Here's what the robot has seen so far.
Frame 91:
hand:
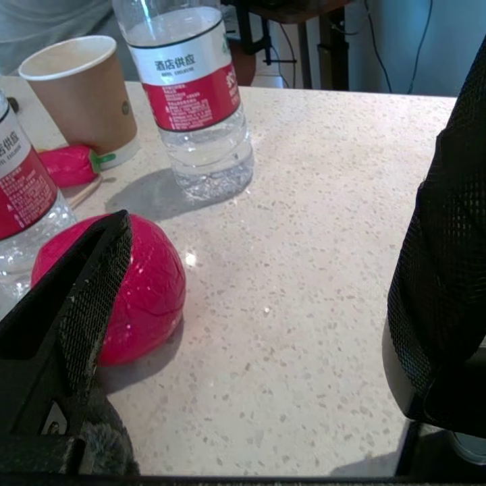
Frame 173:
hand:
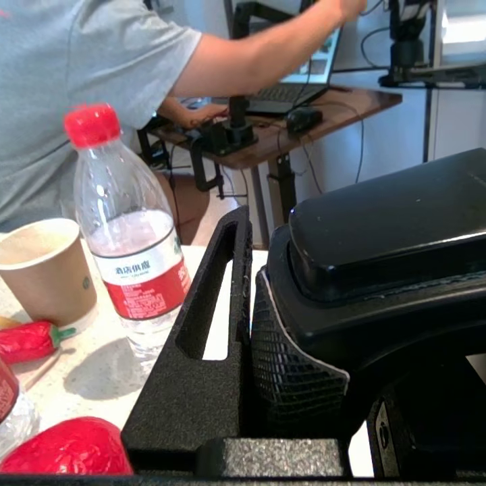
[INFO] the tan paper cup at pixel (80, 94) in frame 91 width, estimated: 6.7 cm
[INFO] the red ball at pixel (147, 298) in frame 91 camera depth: 21.1 cm
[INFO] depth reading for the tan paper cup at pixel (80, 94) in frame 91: 34.6 cm
